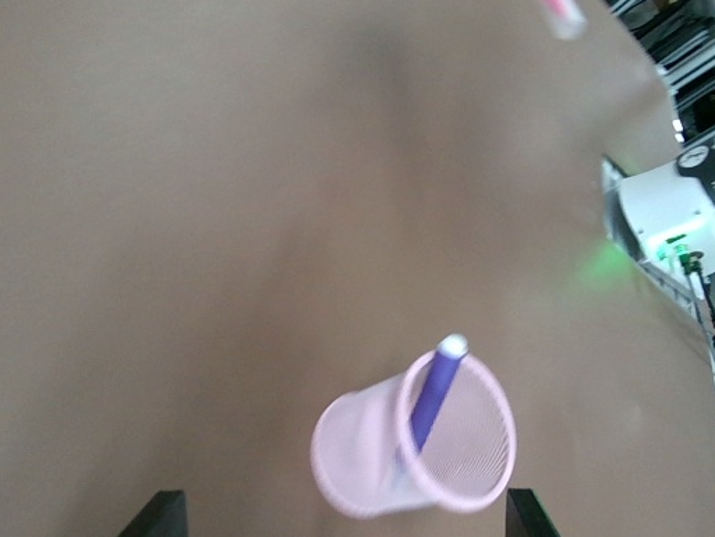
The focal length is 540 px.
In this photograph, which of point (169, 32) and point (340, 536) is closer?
point (340, 536)

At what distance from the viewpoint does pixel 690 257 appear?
77.3cm

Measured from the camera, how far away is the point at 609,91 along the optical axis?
1.030 m

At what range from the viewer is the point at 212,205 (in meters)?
0.388

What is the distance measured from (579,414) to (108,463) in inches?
17.43

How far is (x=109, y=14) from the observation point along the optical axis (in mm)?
408

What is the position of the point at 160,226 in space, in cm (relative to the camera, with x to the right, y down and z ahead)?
(-12.7, -2.7, 35.8)

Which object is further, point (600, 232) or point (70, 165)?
point (600, 232)

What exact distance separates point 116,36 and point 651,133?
1034mm

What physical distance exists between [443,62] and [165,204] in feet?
1.464

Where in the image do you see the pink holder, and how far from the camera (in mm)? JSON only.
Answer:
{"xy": [409, 447], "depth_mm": 284}

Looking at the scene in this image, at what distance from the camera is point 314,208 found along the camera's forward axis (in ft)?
1.457

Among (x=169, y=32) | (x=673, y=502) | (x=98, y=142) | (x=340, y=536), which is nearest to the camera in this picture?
(x=340, y=536)

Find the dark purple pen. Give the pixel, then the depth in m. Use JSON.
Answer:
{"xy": [432, 392], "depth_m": 0.297}

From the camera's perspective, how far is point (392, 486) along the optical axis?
1.001 ft

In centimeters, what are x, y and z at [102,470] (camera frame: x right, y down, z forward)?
(-13.2, 10.5, 27.9)

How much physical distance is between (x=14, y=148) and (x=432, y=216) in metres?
0.343

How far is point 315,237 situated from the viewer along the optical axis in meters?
0.431

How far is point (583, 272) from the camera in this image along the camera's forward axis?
66.6cm
